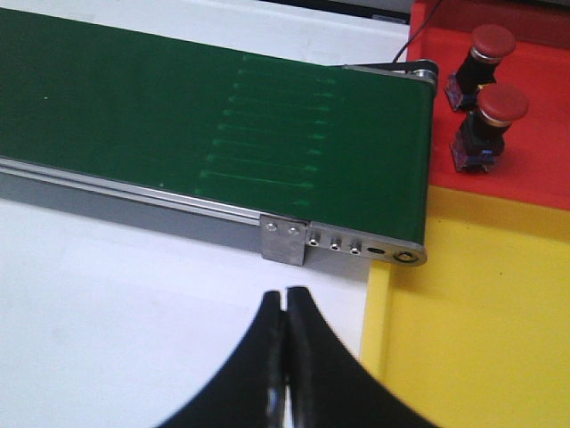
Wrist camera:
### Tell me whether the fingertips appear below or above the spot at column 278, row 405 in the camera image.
Above.

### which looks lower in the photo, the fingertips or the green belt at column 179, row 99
The fingertips.

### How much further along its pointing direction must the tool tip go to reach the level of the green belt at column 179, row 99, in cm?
Approx. 25.6 centimeters.

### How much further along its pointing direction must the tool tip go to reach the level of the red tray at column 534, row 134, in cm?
Approx. 32.4 centimeters.

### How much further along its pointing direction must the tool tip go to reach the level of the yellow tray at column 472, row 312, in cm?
Approx. 18.7 centimeters.

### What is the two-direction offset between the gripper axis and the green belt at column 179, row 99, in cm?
Left 8.6 centimeters / up 2.6 centimeters.

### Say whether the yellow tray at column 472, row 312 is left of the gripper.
No.

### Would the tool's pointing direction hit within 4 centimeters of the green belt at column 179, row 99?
No.

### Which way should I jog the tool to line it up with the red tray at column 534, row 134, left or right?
Right.

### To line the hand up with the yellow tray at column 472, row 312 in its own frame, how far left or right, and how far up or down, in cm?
Right 13.9 centimeters / down 12.3 centimeters.

